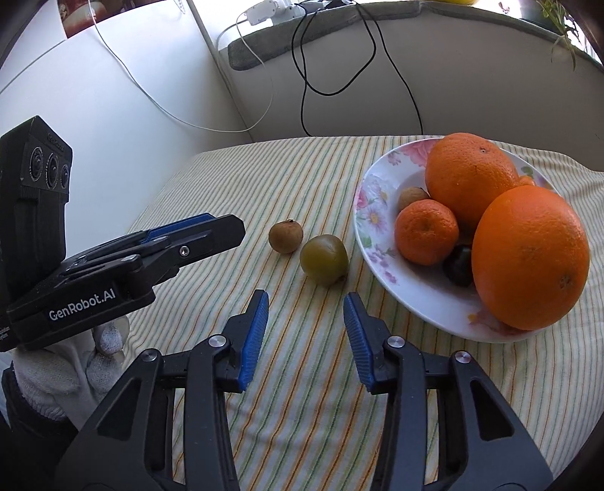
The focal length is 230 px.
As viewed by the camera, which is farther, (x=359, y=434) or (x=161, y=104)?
(x=161, y=104)

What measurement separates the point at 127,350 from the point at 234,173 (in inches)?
10.15

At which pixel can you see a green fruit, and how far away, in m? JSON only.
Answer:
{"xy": [324, 260], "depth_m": 0.141}

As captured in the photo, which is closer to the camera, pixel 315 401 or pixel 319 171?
pixel 315 401

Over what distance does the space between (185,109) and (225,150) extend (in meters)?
0.16

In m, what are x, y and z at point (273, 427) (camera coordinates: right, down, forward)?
(-0.018, 0.108, 0.100)

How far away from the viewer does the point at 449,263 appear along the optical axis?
11.6 centimetres

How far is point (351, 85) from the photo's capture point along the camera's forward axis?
0.38 m

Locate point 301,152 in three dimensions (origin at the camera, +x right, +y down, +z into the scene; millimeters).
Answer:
(-3, -107, 277)

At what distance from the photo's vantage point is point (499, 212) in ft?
0.23

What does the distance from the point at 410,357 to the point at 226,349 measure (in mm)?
65

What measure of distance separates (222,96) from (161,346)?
0.54 metres

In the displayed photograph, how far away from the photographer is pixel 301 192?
22.9cm

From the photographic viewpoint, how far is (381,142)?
247 mm

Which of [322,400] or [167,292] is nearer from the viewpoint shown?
[322,400]

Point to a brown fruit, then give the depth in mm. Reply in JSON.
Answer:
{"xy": [286, 236], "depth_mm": 172}

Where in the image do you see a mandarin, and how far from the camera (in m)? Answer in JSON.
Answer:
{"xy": [426, 230], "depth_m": 0.112}

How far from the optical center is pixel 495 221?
72 mm

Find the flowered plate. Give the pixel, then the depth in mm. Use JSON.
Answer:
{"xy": [374, 212], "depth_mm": 150}

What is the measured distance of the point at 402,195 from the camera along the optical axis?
0.15 meters

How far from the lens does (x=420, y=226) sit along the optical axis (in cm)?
11.4
